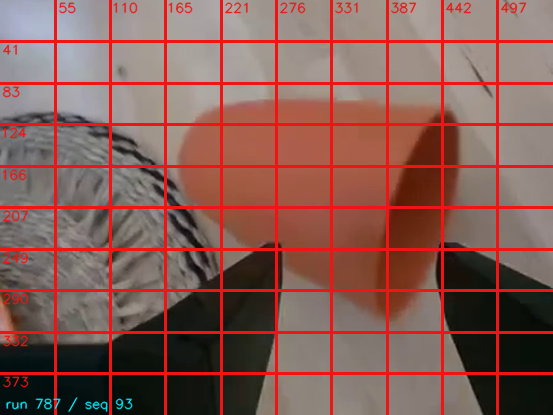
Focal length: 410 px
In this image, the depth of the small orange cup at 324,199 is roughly 131 mm.
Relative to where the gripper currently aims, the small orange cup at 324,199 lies 9 mm left and 6 mm up.
